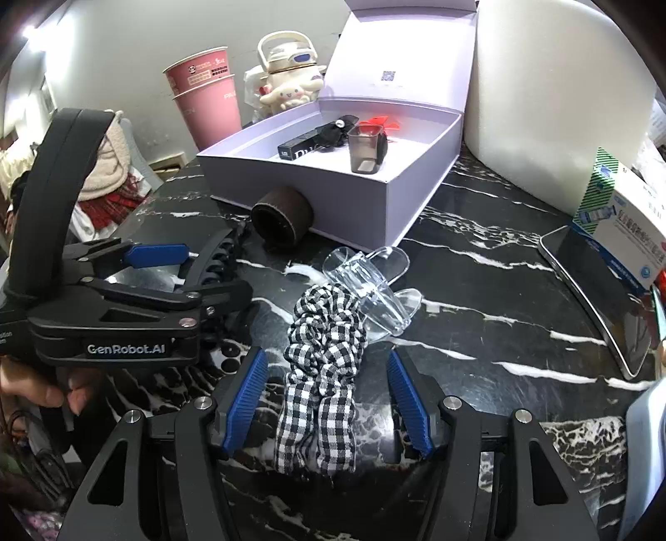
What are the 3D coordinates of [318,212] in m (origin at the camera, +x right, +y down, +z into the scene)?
(-0.007, -0.051, 0.180)

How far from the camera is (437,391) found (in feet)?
0.27

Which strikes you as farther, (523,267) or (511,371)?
(523,267)

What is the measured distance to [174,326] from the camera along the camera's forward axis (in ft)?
0.28

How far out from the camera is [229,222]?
0.23m

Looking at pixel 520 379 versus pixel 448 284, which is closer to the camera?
pixel 520 379

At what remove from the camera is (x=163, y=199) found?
0.30 m

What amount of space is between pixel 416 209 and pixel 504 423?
0.17 m

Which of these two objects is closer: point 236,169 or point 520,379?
point 520,379

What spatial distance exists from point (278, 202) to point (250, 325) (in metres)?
0.08

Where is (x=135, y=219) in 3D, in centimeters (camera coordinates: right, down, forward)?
(-28.3, -9.4, 28.9)

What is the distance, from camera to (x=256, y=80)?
0.35 meters

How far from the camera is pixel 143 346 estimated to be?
3.19 inches

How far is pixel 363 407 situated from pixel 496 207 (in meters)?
0.21

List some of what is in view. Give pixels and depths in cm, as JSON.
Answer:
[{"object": "scrunchie", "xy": [322, 374], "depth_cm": 9.9}]

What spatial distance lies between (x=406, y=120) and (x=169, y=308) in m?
0.34

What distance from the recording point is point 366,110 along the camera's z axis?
29.8cm

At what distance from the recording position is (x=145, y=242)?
0.24 m
